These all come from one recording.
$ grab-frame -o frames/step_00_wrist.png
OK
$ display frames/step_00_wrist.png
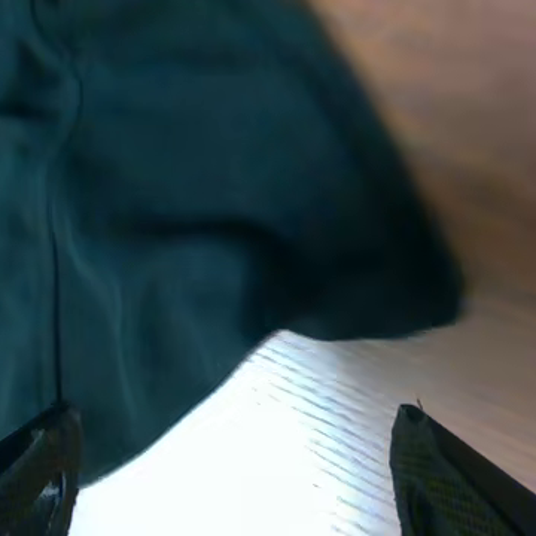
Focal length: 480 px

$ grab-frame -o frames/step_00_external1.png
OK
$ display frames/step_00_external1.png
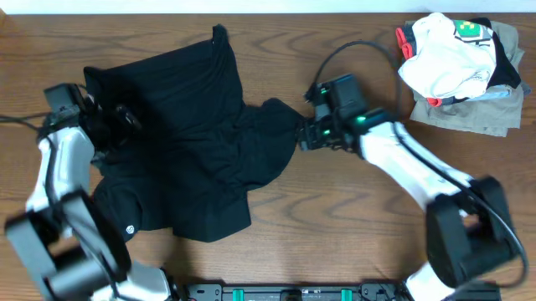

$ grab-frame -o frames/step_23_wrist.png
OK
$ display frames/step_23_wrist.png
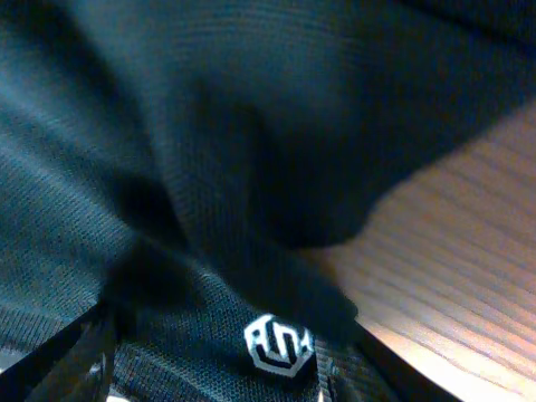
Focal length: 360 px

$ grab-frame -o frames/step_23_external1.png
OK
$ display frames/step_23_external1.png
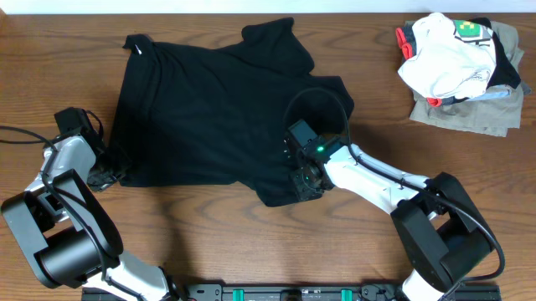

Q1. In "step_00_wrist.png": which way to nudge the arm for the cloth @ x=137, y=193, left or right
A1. In the photo, the cloth @ x=137, y=193 is found to the left of the gripper.

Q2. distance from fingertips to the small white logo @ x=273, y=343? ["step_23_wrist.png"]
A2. From the fingertips, the distance to the small white logo @ x=273, y=343 comes to 1.5 centimetres.

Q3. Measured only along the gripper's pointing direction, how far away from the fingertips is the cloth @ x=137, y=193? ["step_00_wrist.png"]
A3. The remaining forward travel before the fingers are even with the cloth @ x=137, y=193 is 10.2 centimetres.

